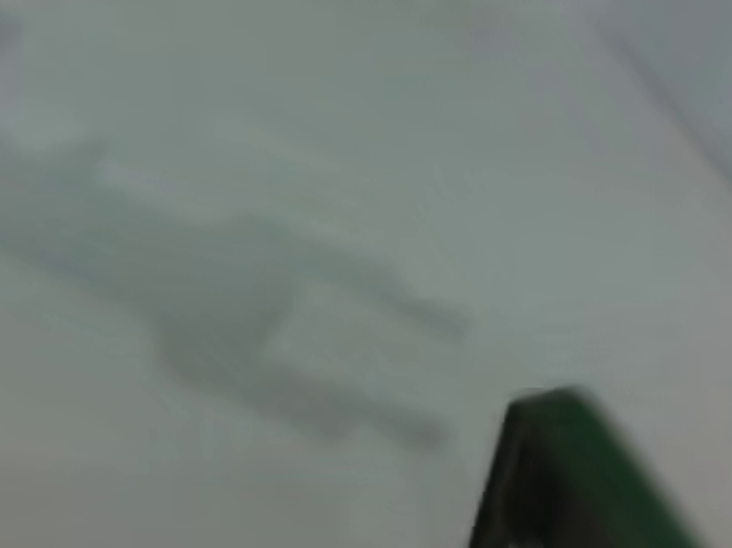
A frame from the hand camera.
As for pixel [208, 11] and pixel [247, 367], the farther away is pixel [208, 11].
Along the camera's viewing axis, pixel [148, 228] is 0.431 meters out.
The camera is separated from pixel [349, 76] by 0.566 meters.
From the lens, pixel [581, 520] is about 0.280 meters away.
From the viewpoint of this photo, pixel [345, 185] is 0.496 meters away.
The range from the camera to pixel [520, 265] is 0.497 meters.
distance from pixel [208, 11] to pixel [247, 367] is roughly 0.225 meters
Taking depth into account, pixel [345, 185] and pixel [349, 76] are 0.087 meters apart.
